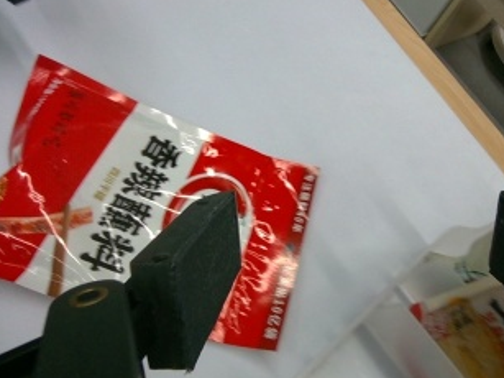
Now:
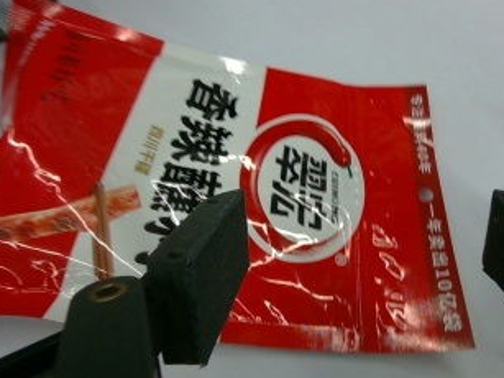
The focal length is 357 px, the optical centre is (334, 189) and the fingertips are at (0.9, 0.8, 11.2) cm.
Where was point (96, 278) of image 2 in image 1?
[52, 264]
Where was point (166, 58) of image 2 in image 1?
[136, 115]
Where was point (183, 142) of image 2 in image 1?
[132, 180]
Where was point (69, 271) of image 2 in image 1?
[36, 256]
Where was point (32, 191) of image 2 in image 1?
[24, 204]
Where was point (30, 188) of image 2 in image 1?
[24, 202]
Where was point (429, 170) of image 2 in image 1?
[300, 230]
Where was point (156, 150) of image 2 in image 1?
[112, 184]
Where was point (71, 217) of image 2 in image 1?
[45, 224]
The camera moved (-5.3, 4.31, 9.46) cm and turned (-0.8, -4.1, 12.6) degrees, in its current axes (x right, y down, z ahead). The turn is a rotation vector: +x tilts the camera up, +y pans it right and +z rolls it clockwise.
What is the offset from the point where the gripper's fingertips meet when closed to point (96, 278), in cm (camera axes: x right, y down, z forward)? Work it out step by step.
Match in image 1: (52, 264)
Lens distortion: small
Without the rotation = (52, 264) rotated by (0.8, 4.1, -12.6) degrees = (113, 309)
Disparity in y = 309 - 278 = 31 px
Pixels from centre = 309 - 189 = 120 px
Depth = (focal length * move down - pixels from centre * move ahead) / disparity = (357 * 4.31 - 120 * 9.46) / 31 = (1538.67 - 1135.2) / 31 = 403.47 / 31 = 13.0 cm
Right of the camera = (x - centre x) * depth / focal length = (96 - 334) * 13.0 / 357 = -8.7 cm
Down from the camera = (y - centre y) * depth / focal length = (278 - 189) * 13.0 / 357 = 3.2 cm
From the fingertips = (right, down, depth) - fingertips = (-8.7, 3.2, 13.0) - (0.9, 0.8, 11.2) = (-9.6, 2.4, 1.8) cm
Between the fingers? no
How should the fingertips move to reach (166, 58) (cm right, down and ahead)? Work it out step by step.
Match in image 1: (136, 115)
Lens distortion: small
Without the rotation = (136, 115) rotated by (0.8, 4.1, -12.6) degrees = (156, 153)
Disparity in y = 153 - 58 = 95 px
Pixels from centre = 153 - 189 = -36 px
Depth = (focal length * move down - pixels from centre * move ahead) / disparity = (357 * 4.31 - (-36) * 9.46) / 95 = (1538.67 - (-340.56)) / 95 = 1879.23 / 95 = 19.8 cm
Right of the camera = (x - centre x) * depth / focal length = (166 - 334) * 19.8 / 357 = -9.3 cm
Down from the camera = (y - centre y) * depth / focal length = (58 - 189) * 19.8 / 357 = -7.3 cm
From the fingertips = (right, down, depth) - fingertips = (-9.3, -7.3, 19.8) - (0.9, 0.8, 11.2) = (-10.2, -8.1, 8.6) cm
Between the fingers? no
